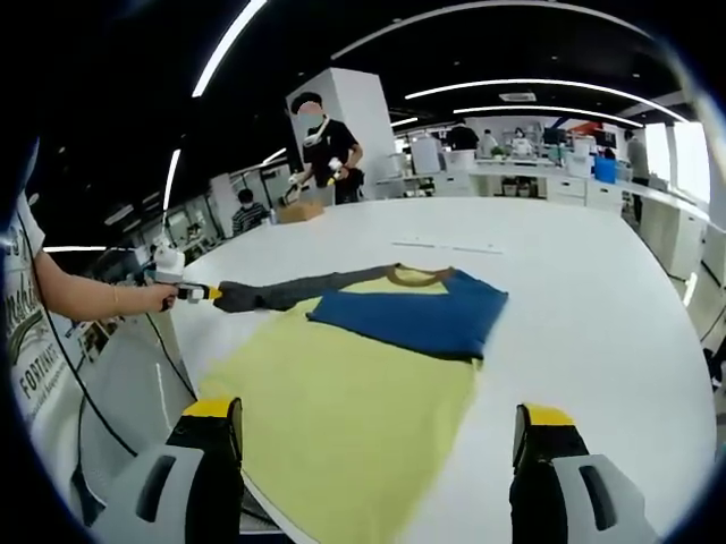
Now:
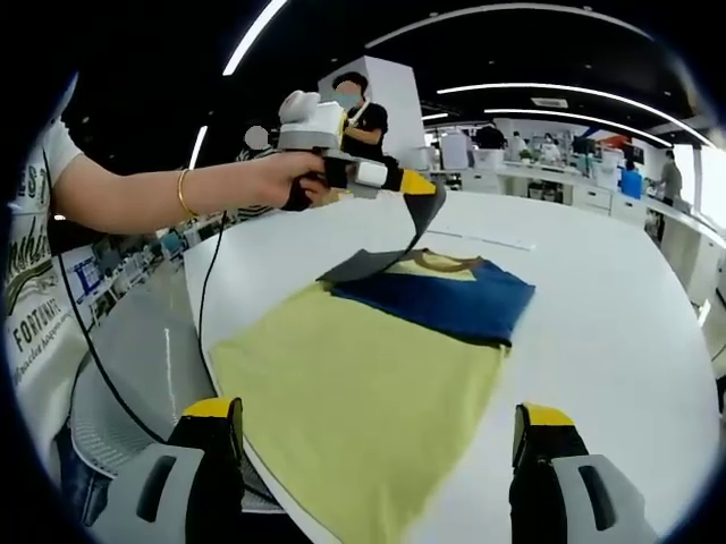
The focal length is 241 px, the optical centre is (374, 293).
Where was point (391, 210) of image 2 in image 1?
[364, 224]
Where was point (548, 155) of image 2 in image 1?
[520, 150]
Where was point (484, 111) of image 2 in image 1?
[454, 112]
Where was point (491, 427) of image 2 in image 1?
[467, 441]
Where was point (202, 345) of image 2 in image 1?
[192, 380]
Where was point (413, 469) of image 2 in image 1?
[394, 486]
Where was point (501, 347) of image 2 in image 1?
[473, 361]
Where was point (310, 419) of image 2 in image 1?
[296, 446]
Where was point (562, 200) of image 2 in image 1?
[536, 192]
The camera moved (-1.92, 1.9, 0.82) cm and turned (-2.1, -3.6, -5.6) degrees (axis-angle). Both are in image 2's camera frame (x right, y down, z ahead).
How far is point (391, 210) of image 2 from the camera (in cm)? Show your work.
Match in image 1: (364, 224)
Lens distortion: small
Without the rotation = (364, 224) rotated by (2.1, 3.6, 5.6) degrees = (386, 214)
Shift in x = 386 - 391 = -5 px, too small to triangulate
Depth ≈ 87.6 cm
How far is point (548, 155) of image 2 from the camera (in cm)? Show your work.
Match in image 1: (520, 150)
Lens distortion: too large to triangulate
Depth ≈ 360.3 cm
